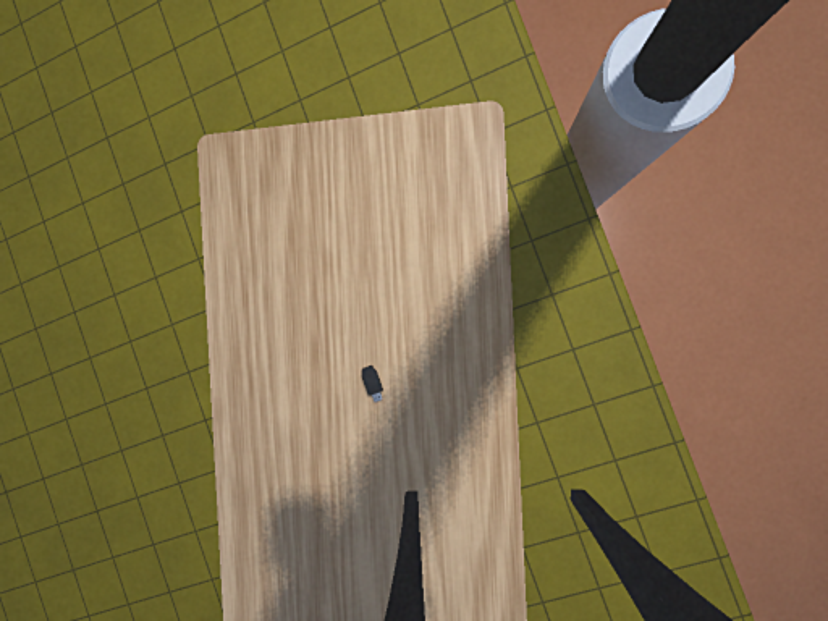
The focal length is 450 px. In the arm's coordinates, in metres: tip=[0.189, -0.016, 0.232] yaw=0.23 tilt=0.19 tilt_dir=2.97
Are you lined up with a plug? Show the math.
Plug: pixel (372, 382)
Going straight down, the gripper lands at: (488, 370)
Offset right in the picture ≈ -0.097 m
Offset up in the picture ≈ -0.010 m
Picture right, in the arm's axes = (cos(yaw), sin(yaw)) = (cos(0.23), sin(0.23)) = (0.974, 0.228)
Picture up, in the arm's axes = (-sin(yaw), cos(yaw)) = (-0.228, 0.974)
Move = offset right × picture right + offset up × picture up = -0.097 × (0.974, 0.228) + (-0.010) × (-0.228, 0.974) = (-0.092, -0.032) m
Target = tip + move = (0.189, -0.016) + (-0.092, -0.032) = (0.097, -0.048) m
Length of the move = √((-0.092)² + (-0.032)²) = 0.097 m
Lined up (within 0.02 m)? 0.097 ≥ 0.02, so no
